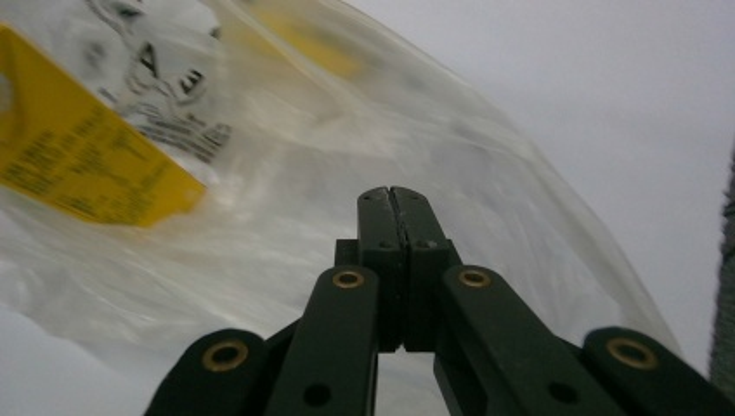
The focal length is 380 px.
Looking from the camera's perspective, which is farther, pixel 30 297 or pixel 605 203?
pixel 30 297

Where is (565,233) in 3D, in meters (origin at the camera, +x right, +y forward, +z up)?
(0.088, 0.164, -0.011)

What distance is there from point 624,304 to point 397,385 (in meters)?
0.097

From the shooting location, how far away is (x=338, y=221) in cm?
18.2

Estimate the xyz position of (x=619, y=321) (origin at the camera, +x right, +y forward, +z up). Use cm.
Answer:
(10.1, 14.8, -4.5)

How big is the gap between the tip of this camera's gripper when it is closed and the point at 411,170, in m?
0.081

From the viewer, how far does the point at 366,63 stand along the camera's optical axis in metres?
0.214

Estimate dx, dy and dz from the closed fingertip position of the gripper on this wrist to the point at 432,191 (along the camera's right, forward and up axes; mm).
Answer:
(23, 69, 17)

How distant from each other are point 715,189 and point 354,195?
158mm

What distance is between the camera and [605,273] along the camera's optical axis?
156 millimetres

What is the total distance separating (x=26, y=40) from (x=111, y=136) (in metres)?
0.039

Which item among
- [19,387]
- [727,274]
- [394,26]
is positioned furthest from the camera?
[394,26]

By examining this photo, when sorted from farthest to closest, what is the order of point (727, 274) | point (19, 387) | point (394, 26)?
point (394, 26)
point (19, 387)
point (727, 274)

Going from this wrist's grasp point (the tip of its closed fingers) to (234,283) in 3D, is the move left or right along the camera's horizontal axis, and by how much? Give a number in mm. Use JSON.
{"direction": "left", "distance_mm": 71}

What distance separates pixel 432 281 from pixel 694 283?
0.133 metres

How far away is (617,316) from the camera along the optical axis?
0.488 feet

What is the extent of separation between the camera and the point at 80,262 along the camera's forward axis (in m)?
0.190

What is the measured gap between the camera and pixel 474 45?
21.4 centimetres

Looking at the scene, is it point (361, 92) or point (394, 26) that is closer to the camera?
point (361, 92)

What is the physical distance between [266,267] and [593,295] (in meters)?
0.143

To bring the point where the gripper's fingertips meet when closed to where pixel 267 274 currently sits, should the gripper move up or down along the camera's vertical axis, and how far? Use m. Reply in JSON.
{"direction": "down", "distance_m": 0.023}

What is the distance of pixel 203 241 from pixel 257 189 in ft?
0.121

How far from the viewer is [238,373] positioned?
2.11 inches

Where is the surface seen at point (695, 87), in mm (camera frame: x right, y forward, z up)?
(160, 181, 59)

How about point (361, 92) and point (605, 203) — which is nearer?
point (605, 203)

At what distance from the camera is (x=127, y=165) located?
5.99 inches

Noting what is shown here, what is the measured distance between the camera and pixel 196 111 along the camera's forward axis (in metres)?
0.202
